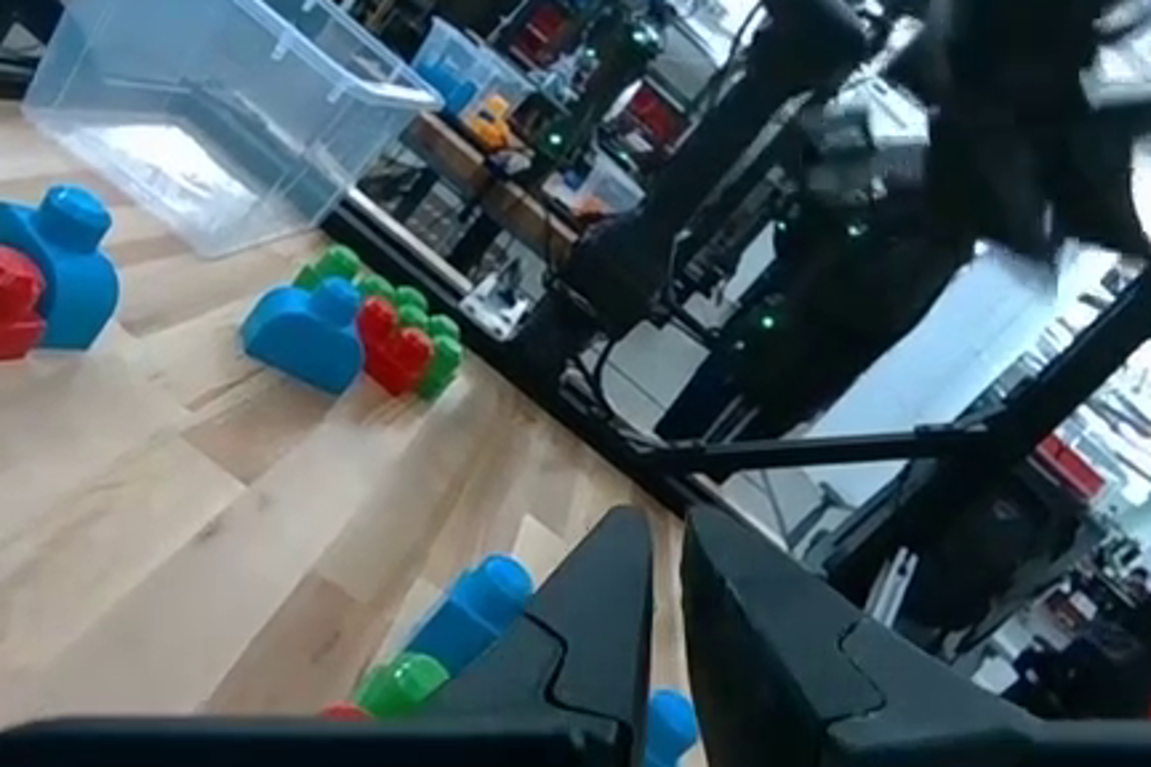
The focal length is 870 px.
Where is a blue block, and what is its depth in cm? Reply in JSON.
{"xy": [59, 230], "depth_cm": 35.8}
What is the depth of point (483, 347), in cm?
76.7
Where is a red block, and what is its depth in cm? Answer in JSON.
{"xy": [6, 275], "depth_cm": 32.1}
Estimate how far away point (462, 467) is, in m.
0.560
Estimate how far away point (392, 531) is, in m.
0.445
